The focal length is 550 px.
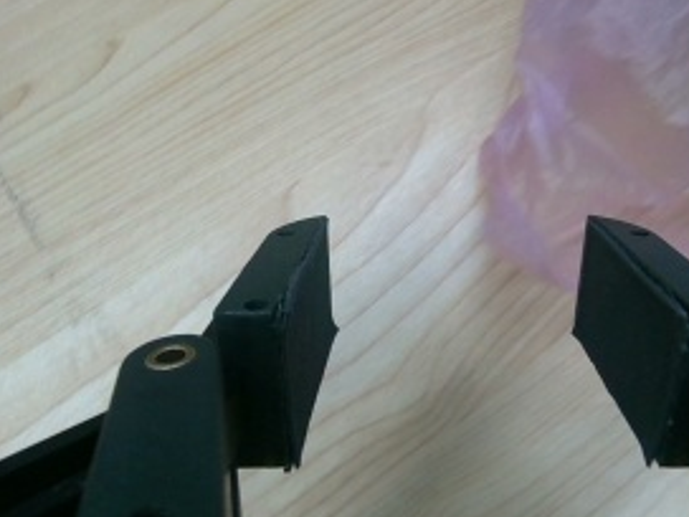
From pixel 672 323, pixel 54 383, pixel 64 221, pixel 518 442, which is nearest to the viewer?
pixel 672 323

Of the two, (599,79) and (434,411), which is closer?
(434,411)

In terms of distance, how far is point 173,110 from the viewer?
19.2 cm

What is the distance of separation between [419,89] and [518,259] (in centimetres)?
6.9

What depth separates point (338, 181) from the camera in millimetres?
170

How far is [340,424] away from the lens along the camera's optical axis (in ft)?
0.457

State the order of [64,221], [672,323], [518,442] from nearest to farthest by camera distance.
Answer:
1. [672,323]
2. [518,442]
3. [64,221]

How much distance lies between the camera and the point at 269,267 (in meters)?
0.092

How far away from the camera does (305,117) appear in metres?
0.183

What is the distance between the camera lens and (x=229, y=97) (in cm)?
19.2

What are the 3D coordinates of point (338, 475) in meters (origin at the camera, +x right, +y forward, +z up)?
(-0.001, 0.134, -0.052)

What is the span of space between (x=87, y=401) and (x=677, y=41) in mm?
213

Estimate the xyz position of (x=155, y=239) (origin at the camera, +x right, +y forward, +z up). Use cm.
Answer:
(-5.5, 17.0, 0.6)

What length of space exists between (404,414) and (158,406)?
8.4 centimetres

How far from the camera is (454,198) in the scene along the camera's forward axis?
0.532 ft

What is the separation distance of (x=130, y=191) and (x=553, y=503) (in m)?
0.149

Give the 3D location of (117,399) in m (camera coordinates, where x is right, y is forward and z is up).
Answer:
(-0.026, 0.067, -0.016)

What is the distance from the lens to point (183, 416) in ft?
0.209

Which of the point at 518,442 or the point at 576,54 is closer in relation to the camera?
the point at 518,442

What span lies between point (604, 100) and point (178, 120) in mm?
141

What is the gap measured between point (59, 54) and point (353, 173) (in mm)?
124

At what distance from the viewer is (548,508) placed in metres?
0.123

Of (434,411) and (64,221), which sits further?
(64,221)
